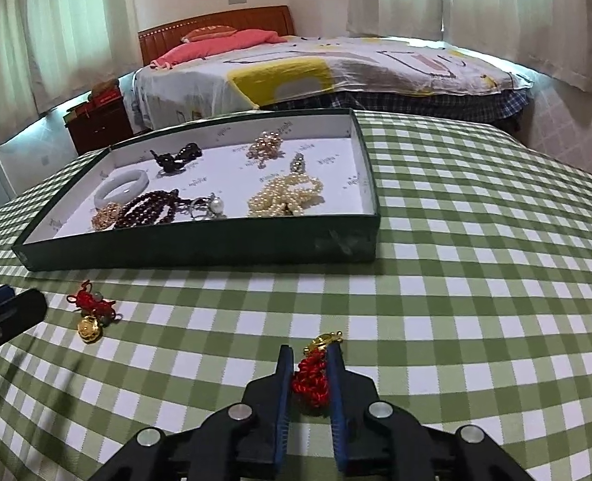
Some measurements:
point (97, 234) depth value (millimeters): 172
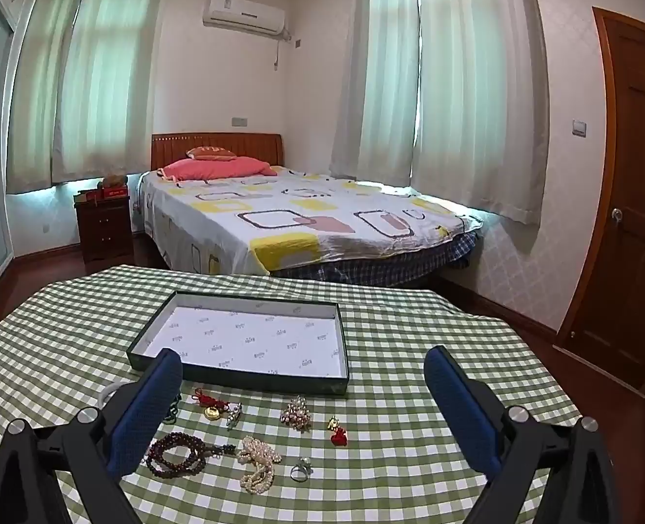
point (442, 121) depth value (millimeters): 1619
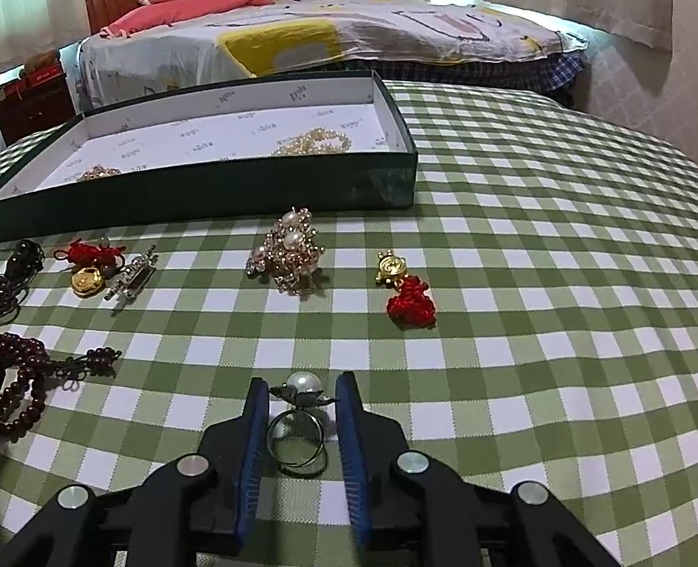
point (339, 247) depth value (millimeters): 198
